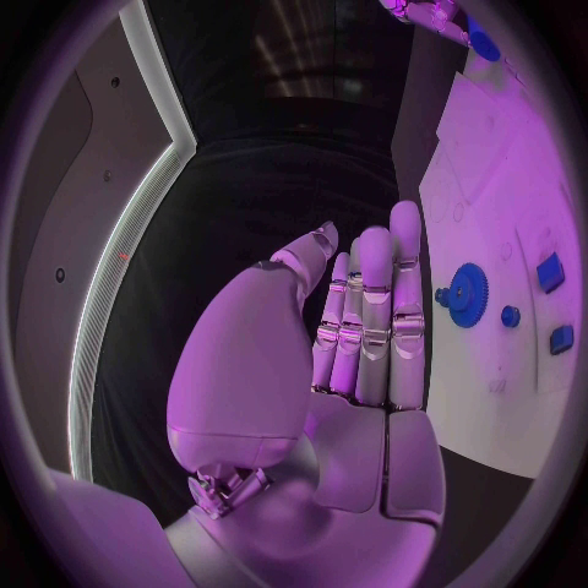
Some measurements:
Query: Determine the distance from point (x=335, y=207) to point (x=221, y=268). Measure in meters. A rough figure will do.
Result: Best guess: 0.58m.
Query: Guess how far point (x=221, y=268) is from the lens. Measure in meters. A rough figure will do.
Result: 0.71m from the camera.
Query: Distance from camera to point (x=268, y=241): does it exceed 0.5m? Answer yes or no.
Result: Yes
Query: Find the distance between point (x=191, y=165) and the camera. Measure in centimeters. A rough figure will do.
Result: Roughly 102cm from the viewpoint.
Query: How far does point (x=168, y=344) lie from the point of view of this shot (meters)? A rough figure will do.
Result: That's 0.64m.
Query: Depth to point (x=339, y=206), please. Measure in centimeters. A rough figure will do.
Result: Around 73cm.
